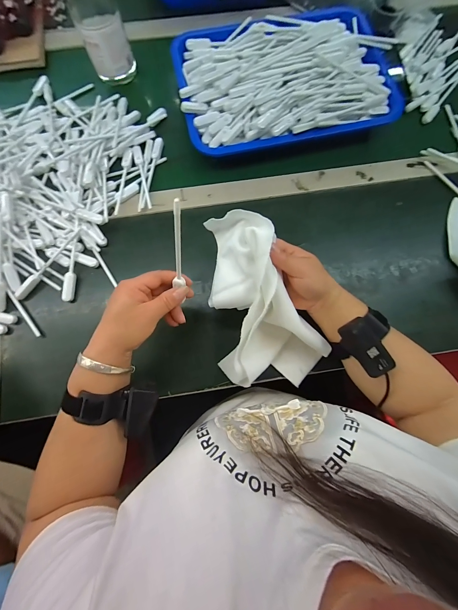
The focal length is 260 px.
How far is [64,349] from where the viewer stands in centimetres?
39.8

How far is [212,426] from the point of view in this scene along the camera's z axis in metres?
0.30

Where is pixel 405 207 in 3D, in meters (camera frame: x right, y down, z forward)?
(0.301, -0.167, 0.437)

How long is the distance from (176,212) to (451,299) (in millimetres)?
449

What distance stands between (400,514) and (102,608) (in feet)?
0.69

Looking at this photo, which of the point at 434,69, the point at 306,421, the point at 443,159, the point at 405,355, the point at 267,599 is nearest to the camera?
the point at 267,599

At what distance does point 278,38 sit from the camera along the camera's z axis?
442mm

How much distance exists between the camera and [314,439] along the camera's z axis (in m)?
0.27

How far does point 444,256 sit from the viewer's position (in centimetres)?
41.8

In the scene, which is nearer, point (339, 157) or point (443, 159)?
point (443, 159)

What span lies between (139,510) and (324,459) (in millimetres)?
177

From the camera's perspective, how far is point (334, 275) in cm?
41.6

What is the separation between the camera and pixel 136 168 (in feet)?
1.46

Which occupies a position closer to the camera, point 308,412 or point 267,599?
point 267,599

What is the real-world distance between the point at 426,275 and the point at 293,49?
0.44 metres

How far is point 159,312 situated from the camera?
0.954 feet

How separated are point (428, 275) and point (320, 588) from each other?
1.405 ft

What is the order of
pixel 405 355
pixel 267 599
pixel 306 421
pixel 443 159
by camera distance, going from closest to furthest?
pixel 267 599 < pixel 306 421 < pixel 405 355 < pixel 443 159

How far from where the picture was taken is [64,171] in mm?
408

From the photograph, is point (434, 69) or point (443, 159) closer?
point (443, 159)

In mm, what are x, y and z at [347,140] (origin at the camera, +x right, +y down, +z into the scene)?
(239, -330, 516)

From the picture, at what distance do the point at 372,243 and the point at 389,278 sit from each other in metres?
0.07

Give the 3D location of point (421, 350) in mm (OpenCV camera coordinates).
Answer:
(248, 59, 330)
